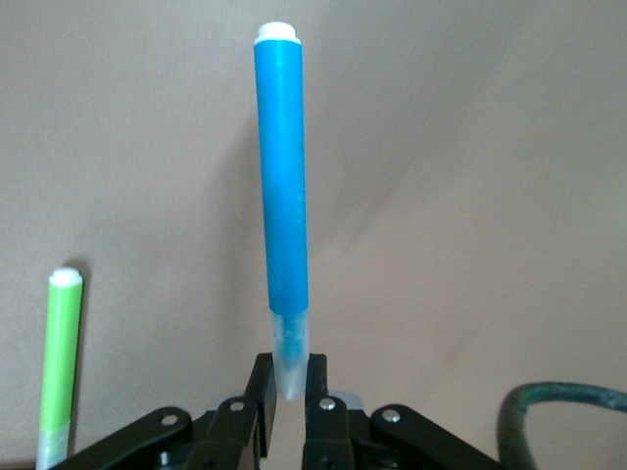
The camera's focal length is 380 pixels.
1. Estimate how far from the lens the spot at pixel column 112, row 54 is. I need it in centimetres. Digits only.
19.2
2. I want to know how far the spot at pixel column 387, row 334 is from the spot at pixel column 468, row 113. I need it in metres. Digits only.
0.162
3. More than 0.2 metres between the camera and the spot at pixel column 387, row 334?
yes
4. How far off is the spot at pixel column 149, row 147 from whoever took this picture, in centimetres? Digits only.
20.7
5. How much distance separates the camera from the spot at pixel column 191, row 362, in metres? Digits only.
0.243
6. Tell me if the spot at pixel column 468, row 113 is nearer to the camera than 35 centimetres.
yes
